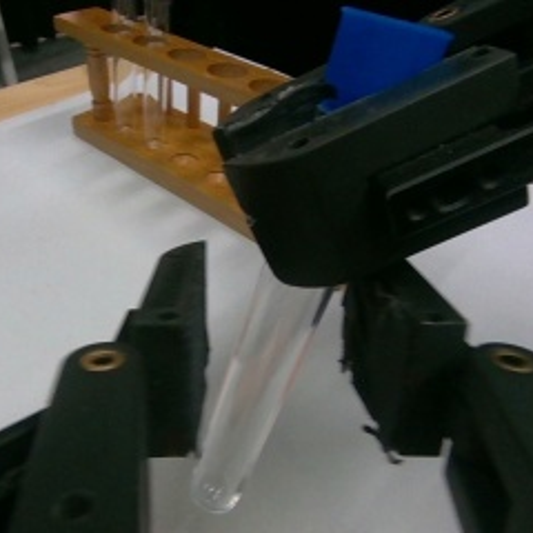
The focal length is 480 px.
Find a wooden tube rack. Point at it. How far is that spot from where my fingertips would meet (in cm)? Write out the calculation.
Where the fingertips would meet: pixel (277, 295), depth ≈ 11.2 cm
Wooden tube rack: pixel (183, 163), depth ≈ 32.2 cm
Ahead = object depth - fingertip depth = 32.2 - 11.2 = 21.0 cm
Right of the fingertips ≈ -4.3 cm
Down from the fingertips ≈ -7.6 cm
Straight-line distance = √(ahead² + right² + down²) = √(21.0² + (-4.3)² + (-7.6)²) = 22.7 cm
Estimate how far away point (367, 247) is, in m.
0.072
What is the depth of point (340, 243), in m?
0.070
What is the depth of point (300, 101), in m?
0.085
